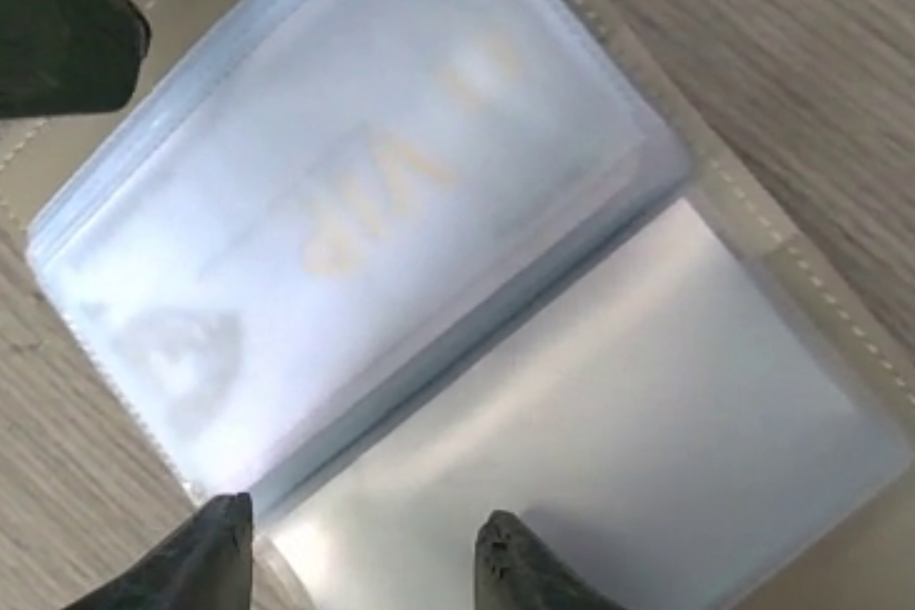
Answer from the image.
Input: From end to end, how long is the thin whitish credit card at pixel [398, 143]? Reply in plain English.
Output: The true length of the thin whitish credit card at pixel [398, 143], not its pixel size, is 9.5 cm.
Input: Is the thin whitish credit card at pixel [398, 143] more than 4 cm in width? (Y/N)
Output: Y
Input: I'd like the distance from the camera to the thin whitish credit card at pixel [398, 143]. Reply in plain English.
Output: Relative to the camera, the thin whitish credit card at pixel [398, 143] sits at a depth of 14.9 cm.
